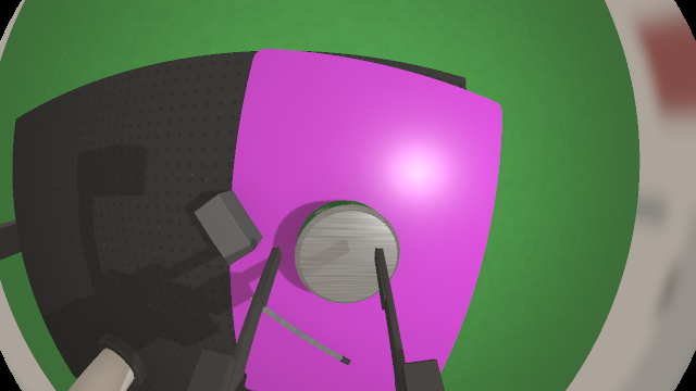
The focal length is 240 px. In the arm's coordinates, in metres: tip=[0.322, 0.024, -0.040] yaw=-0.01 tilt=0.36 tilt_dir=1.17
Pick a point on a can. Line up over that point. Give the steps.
Can: pixel (345, 251)
Going straight down, the gripper lands at: (325, 243)
Error right in the picture ≈ 0.016 m
Error up in the picture ≈ -0.007 m
Picture right, in the arm's axes = (cos(yaw), sin(yaw)) = (cos(-0.01), sin(-0.01)) = (1.000, -0.010)
Picture up, in the arm's axes = (-sin(yaw), cos(yaw)) = (0.010, 1.000)
Move = error right × picture right + error up × picture up = 0.016 × (1.000, -0.010) + (-0.007) × (0.010, 1.000) = (0.016, -0.007) m
New position = tip + move = (0.322, 0.024) + (0.016, -0.007) = (0.338, 0.017) m
Distance to move = √(0.016² + (-0.007)²) = 0.017 m
Lined up before the move (within 0.02 m)? 0.017 < 0.02, so yes
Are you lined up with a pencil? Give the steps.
Pencil: pixel (305, 336)
Going straight down, the gripper lands at: (325, 243)
Error right in the picture ≈ -0.022 m
Error up in the picture ≈ -0.112 m
Picture right, in the arm's axes = (cos(yaw), sin(yaw)) = (cos(-0.01), sin(-0.01)) = (1.000, -0.010)
Picture up, in the arm's axes = (-sin(yaw), cos(yaw)) = (0.010, 1.000)
Move = error right × picture right + error up × picture up = -0.022 × (1.000, -0.010) + (-0.112) × (0.010, 1.000) = (-0.023, -0.112) m
New position = tip + move = (0.322, 0.024) + (-0.023, -0.112) = (0.299, -0.088) m
Distance to move = √((-0.023)² + (-0.112)²) = 0.114 m
Lined up (within 0.02 m)? 0.114 ≥ 0.02, so no
